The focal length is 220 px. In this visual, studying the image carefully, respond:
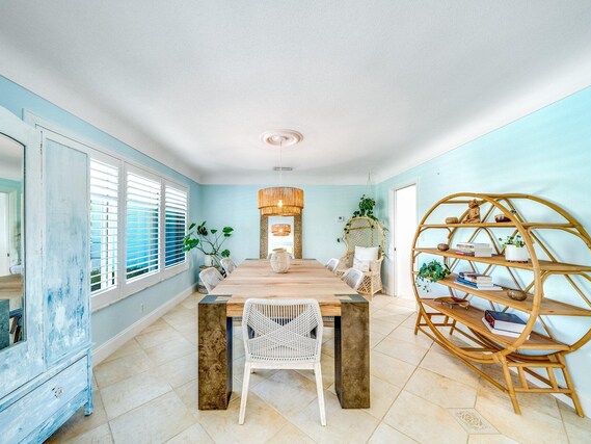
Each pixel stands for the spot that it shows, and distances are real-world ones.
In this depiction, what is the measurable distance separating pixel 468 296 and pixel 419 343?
817 millimetres

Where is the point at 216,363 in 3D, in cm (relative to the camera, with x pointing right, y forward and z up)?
(-59, 156, -103)

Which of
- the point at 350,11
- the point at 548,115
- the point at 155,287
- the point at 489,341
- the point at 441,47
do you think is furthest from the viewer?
the point at 155,287

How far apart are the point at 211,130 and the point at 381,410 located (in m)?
3.08

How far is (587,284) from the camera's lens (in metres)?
1.72

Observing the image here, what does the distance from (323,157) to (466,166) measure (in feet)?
6.07

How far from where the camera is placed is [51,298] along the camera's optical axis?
1230 millimetres

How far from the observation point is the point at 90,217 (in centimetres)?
202

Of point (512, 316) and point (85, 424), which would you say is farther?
point (512, 316)

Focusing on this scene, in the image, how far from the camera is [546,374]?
1939 mm

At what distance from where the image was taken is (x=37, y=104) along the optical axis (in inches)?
61.0

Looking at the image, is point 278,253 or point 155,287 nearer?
point 278,253

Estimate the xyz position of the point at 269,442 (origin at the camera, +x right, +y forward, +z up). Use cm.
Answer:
(-17, 135, -136)

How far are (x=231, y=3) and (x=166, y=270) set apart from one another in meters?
3.37

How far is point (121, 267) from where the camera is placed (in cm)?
237

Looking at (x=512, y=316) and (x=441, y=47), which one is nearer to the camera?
(x=441, y=47)

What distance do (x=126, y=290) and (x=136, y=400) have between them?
1271 mm

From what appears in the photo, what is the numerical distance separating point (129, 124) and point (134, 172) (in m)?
0.55

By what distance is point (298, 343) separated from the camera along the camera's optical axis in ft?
4.79

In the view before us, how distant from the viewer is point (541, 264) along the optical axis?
178 cm

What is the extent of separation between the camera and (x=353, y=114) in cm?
228

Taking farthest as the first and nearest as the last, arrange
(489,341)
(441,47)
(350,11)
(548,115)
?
(489,341), (548,115), (441,47), (350,11)

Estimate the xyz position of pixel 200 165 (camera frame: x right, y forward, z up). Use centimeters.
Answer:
(-181, 401, 106)
